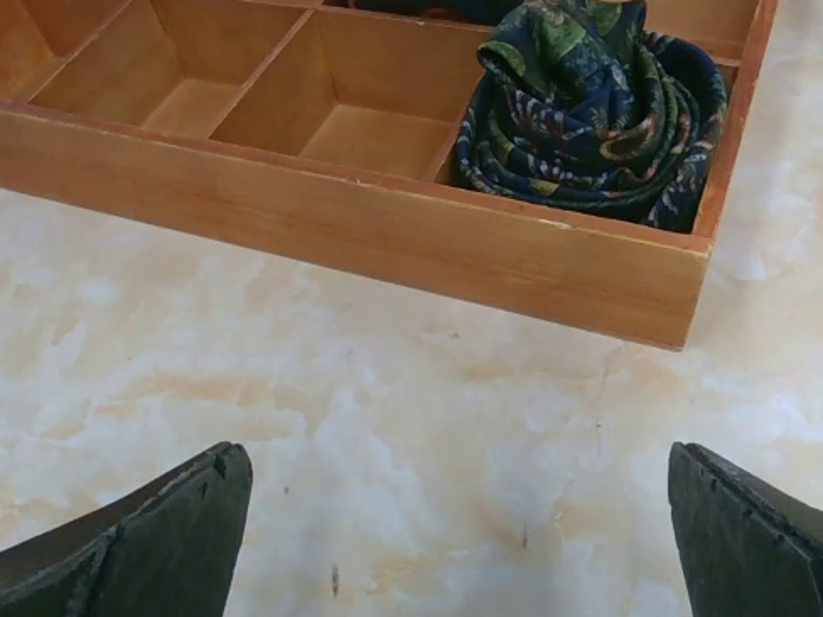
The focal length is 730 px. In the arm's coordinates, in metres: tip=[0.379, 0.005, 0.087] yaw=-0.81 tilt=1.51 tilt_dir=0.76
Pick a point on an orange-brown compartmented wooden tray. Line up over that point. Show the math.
Orange-brown compartmented wooden tray: pixel (177, 96)
Spot straight below the gripper: (481, 584)
Error right in the picture ≈ -0.137 m
Error up in the picture ≈ 0.234 m
Picture right, in the arm's axes = (cos(yaw), sin(yaw)) = (cos(-0.81), sin(-0.81)) = (0.689, -0.724)
Picture up, in the arm's axes = (-sin(yaw), cos(yaw)) = (0.724, 0.689)
Move = error right * picture right + error up * picture up = -0.137 * (0.689, -0.724) + 0.234 * (0.724, 0.689) = (0.075, 0.260) m
New position = tip + move = (0.379, 0.005) + (0.075, 0.260) = (0.454, 0.265) m
Length of the move = sqrt(0.075^2 + 0.260^2) = 0.271 m
Lined up already (within 0.02 m)? 0.271 >= 0.02, so no
